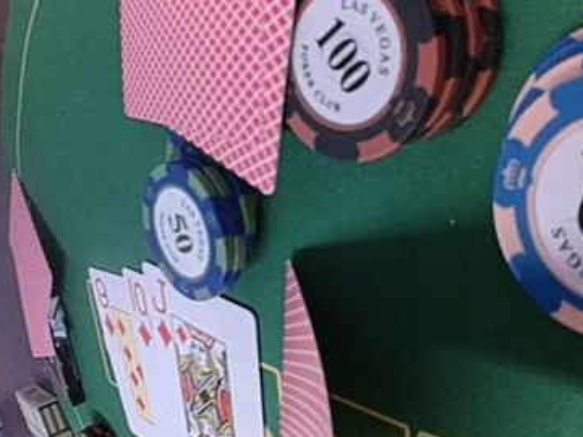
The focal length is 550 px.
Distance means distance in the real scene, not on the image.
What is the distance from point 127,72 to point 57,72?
68 mm

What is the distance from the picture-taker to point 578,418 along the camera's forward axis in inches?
3.55

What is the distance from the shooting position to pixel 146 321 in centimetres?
20.8

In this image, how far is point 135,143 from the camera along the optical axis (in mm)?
184

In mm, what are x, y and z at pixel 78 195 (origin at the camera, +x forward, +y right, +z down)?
(232, -94, -12)

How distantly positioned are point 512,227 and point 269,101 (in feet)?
0.183

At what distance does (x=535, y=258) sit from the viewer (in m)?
0.079

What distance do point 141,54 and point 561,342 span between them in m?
0.143

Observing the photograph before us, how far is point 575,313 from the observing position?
75 millimetres

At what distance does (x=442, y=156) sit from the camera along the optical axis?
0.333 ft

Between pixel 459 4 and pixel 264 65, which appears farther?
pixel 264 65

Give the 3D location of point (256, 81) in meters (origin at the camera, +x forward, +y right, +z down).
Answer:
(0.114, -0.007, -0.029)

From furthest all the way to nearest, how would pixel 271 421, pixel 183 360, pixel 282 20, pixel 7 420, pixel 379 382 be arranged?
1. pixel 7 420
2. pixel 183 360
3. pixel 271 421
4. pixel 379 382
5. pixel 282 20

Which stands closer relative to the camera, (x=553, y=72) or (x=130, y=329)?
(x=553, y=72)

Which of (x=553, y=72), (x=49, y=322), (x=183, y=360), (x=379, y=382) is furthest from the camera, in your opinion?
(x=49, y=322)

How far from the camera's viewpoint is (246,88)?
11.8cm

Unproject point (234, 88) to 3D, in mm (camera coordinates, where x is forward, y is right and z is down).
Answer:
(122, -13, -30)

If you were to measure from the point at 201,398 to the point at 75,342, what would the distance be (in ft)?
0.425

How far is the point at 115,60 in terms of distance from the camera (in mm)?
183

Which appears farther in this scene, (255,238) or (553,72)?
(255,238)

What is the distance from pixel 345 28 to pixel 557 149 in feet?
0.142

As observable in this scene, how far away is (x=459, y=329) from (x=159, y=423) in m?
0.167

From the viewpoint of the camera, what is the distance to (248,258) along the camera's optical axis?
15.2 cm
